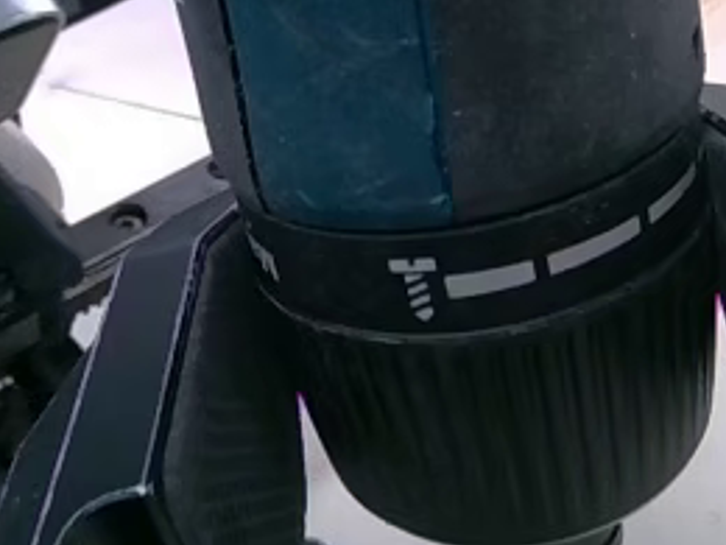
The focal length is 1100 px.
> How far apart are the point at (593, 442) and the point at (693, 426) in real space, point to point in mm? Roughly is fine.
13 mm
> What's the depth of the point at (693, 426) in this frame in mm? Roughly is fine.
92 mm
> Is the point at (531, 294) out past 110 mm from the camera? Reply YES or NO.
NO
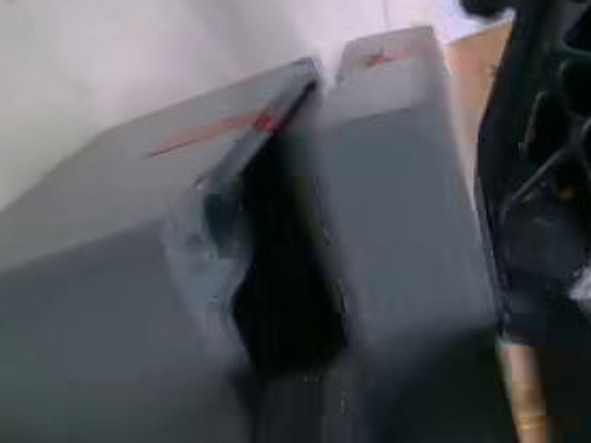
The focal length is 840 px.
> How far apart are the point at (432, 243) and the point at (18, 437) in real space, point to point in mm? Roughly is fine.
52 mm
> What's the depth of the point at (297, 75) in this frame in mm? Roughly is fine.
140 mm
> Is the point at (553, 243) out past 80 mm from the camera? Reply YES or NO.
YES
